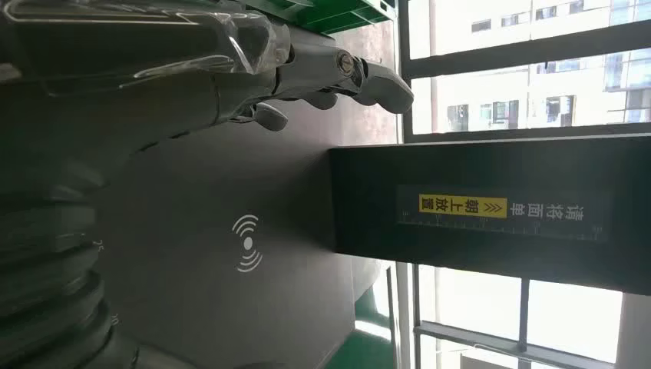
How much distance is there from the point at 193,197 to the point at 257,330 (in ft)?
0.482

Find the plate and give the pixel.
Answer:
(229, 246)

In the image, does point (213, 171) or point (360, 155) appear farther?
point (360, 155)

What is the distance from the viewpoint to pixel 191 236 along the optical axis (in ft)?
0.802

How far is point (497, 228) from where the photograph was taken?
351mm

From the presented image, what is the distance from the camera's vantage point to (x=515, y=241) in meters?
0.344

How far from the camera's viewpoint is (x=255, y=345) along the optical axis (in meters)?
0.308

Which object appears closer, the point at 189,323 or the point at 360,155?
the point at 189,323

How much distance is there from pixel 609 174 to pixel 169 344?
0.391 meters

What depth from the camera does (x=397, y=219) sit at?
0.405m

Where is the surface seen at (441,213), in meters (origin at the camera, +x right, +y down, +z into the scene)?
(0.130, 0.029, 0.377)

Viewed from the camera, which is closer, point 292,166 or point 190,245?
point 190,245

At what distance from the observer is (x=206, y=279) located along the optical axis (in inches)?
10.12

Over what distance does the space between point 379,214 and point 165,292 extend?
0.263 metres

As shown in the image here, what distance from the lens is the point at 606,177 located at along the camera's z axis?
0.299m

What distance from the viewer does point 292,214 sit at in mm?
367

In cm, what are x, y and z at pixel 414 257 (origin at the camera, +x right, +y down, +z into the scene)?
(10.7, 8.5, 40.2)

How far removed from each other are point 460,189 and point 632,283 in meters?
0.171
